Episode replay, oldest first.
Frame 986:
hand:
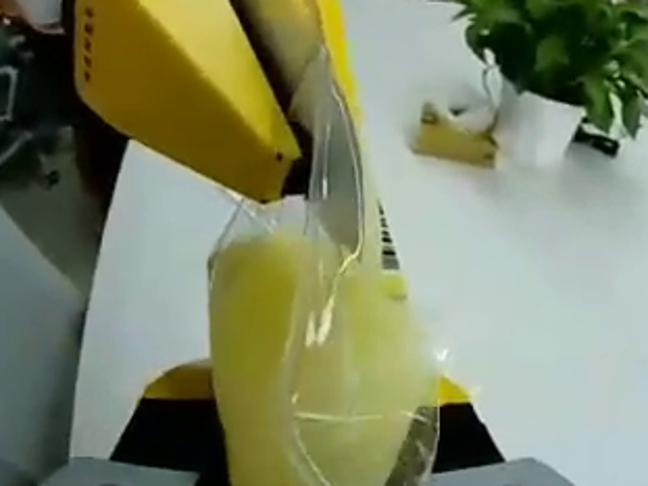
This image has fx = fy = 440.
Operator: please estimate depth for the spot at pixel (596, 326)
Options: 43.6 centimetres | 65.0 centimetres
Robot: 43.6 centimetres
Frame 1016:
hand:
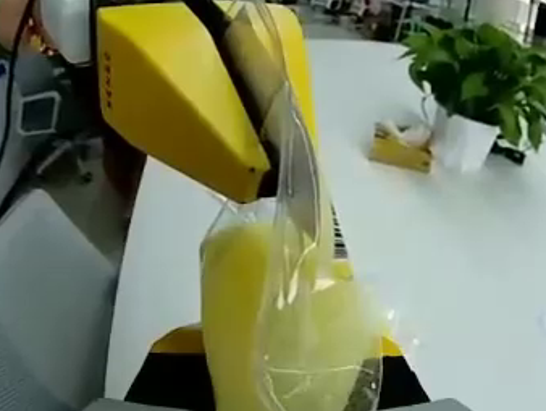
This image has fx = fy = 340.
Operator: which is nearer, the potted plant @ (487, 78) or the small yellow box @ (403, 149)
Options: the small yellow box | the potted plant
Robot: the potted plant
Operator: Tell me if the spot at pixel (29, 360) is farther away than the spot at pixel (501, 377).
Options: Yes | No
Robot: No
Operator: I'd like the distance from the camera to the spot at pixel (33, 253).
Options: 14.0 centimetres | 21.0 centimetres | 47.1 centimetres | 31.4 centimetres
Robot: 31.4 centimetres
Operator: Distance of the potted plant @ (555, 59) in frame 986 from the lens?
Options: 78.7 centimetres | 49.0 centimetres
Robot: 49.0 centimetres
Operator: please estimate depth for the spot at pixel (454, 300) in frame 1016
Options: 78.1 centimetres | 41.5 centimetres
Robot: 41.5 centimetres
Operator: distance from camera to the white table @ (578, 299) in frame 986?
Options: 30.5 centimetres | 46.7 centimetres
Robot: 46.7 centimetres
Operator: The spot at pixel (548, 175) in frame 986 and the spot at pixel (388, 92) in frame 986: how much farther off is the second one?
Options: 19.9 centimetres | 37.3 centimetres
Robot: 19.9 centimetres
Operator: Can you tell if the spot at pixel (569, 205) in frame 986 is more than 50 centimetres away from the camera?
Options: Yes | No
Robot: Yes
